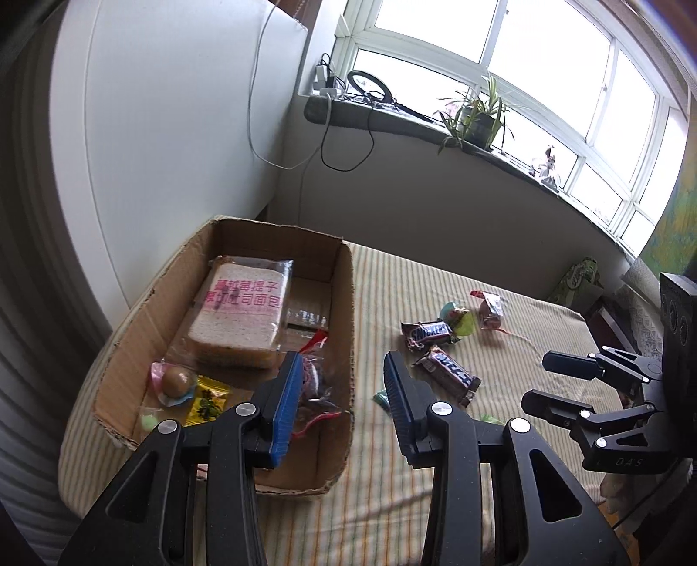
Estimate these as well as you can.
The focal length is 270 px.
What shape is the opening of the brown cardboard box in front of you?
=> The opening is roughly rectangular.
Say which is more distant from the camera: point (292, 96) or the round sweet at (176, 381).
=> point (292, 96)
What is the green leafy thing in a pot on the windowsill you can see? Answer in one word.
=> Plant
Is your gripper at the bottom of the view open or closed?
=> It is open.
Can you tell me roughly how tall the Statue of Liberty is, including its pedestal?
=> It is about 93 metres tall from the ground to the tip of the torch.
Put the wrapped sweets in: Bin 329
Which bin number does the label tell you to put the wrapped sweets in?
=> The label says to put them in bin 329.
